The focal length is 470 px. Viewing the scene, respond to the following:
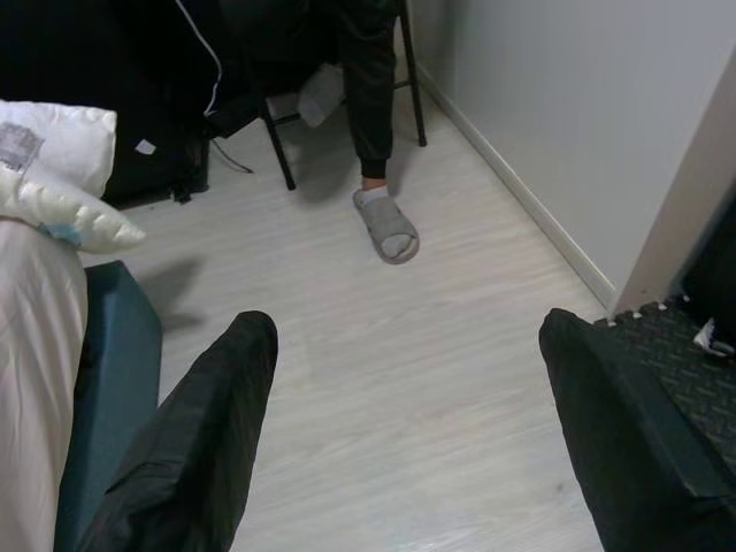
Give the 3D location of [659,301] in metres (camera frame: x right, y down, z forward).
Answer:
(0.533, 0.047, 0.871)

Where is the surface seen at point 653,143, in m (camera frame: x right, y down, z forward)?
(0.396, -0.186, 0.660)

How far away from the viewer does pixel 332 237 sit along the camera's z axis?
113.6cm

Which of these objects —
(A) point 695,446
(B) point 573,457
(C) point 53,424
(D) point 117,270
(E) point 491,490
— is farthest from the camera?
(D) point 117,270

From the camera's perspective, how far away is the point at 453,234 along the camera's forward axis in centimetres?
109.0

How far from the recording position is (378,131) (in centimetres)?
103.2

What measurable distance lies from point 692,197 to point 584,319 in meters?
0.307

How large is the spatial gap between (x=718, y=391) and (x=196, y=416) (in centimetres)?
91.5

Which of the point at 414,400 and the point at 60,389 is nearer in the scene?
the point at 60,389

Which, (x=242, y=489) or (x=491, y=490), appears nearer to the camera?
(x=242, y=489)

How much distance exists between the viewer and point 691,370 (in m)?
0.784

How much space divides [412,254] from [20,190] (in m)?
0.705

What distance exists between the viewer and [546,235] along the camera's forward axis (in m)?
1.037

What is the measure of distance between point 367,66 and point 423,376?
61.8 centimetres

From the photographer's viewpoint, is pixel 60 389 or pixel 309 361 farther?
pixel 309 361

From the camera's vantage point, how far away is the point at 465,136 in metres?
1.310

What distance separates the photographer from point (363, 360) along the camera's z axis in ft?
2.969

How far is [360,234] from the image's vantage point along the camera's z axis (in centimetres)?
113.2

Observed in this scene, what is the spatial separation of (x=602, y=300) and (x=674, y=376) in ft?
0.583

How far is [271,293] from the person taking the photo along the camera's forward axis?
1043 millimetres

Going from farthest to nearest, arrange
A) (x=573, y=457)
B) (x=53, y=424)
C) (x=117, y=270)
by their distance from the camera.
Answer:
1. (x=117, y=270)
2. (x=53, y=424)
3. (x=573, y=457)

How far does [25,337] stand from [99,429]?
0.174 meters

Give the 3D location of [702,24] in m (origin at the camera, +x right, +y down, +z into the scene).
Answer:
(0.379, -0.287, 0.541)
